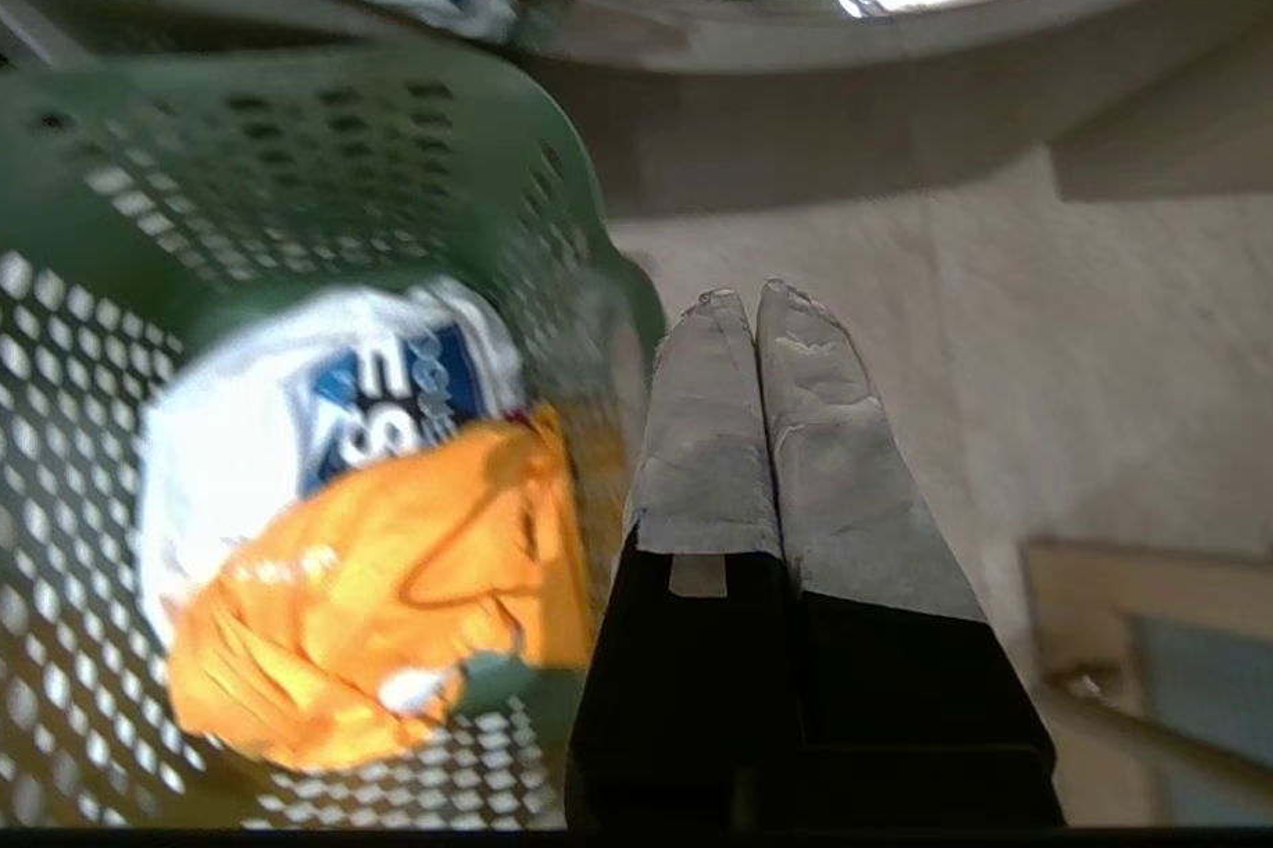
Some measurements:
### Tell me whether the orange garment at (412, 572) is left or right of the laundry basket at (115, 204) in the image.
Right.

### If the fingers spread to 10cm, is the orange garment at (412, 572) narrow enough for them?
No.

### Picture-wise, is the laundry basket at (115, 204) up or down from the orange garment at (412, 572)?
Up.

